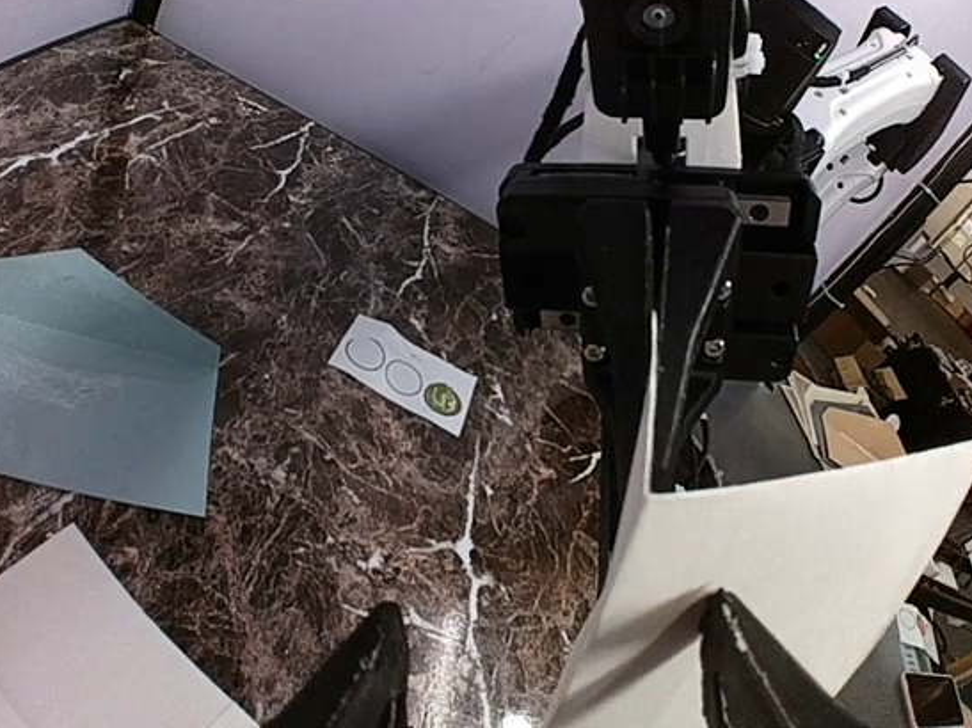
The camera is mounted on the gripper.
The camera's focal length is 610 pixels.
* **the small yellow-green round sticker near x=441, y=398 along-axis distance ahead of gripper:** 343 mm.
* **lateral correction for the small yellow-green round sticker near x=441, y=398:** Left.
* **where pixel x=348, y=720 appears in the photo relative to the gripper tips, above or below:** Below.
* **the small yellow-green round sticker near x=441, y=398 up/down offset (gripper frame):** Down by 175 mm.
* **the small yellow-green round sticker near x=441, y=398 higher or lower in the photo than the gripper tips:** Higher.
